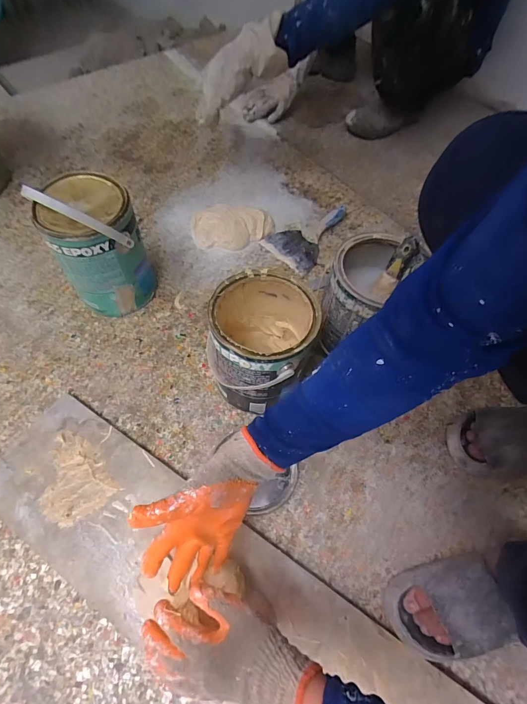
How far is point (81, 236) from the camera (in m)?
0.554
